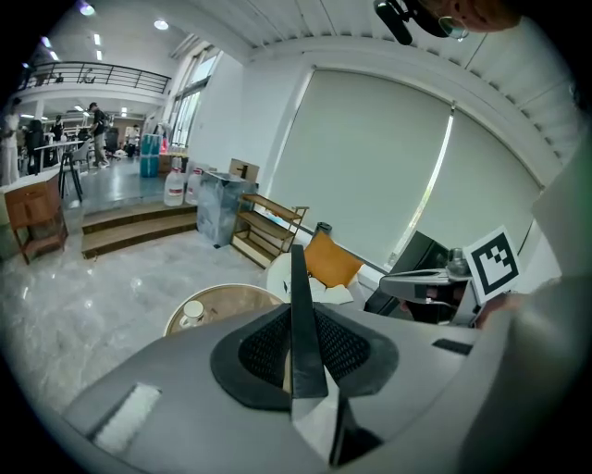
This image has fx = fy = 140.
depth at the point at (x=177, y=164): 1.7 m
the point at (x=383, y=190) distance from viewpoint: 1.3 m
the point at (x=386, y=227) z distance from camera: 1.4 m
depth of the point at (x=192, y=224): 1.6 m
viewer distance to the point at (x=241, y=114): 1.6 m
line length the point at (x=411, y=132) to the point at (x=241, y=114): 2.2 m
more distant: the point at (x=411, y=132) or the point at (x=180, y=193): the point at (x=180, y=193)
